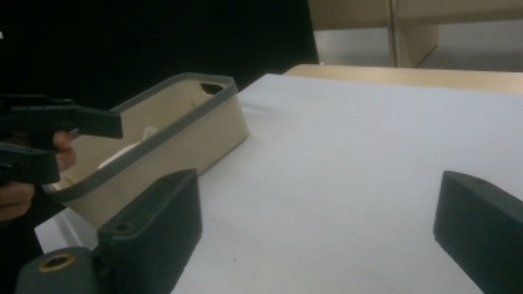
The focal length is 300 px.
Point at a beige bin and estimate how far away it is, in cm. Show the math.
Position in the image: (184, 123)
Endpoints: (52, 196), (235, 98)
Size in pixels = √((235 − 52)² + (196 − 98)²) = 208 px
True size ≈ 24.3 cm
Distance = focal length × true size / size in pixels = 300 × 24.3 / 208 = 35.0 cm
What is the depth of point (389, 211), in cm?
28.4
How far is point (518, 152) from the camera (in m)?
0.295
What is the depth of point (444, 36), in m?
2.151
